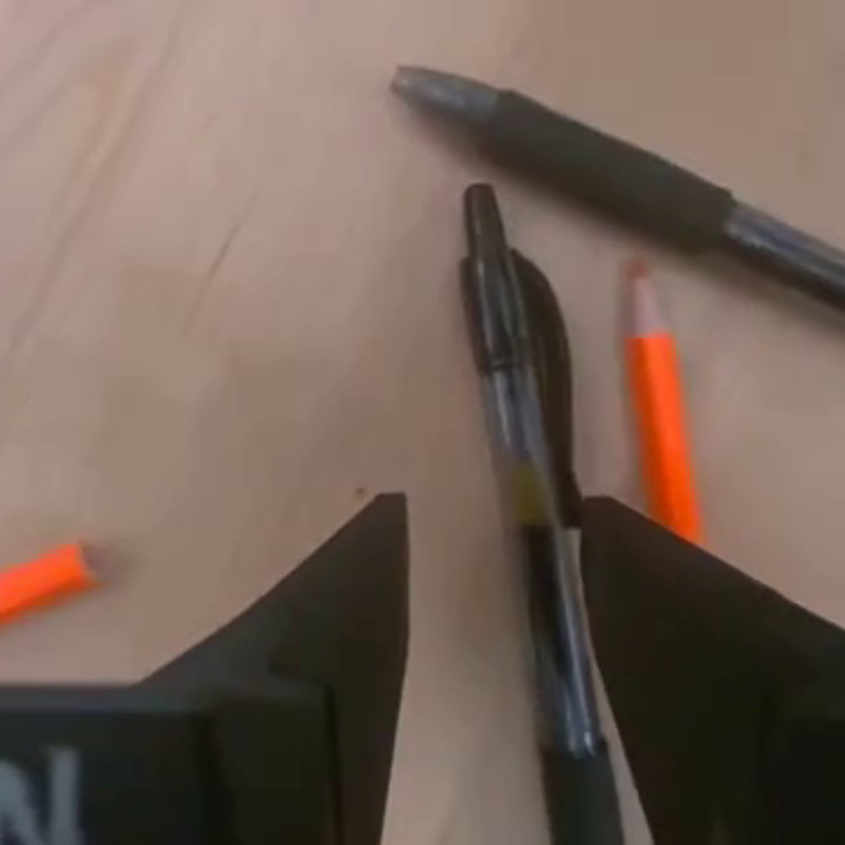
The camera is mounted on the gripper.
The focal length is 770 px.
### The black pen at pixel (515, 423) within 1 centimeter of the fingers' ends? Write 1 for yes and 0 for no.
0

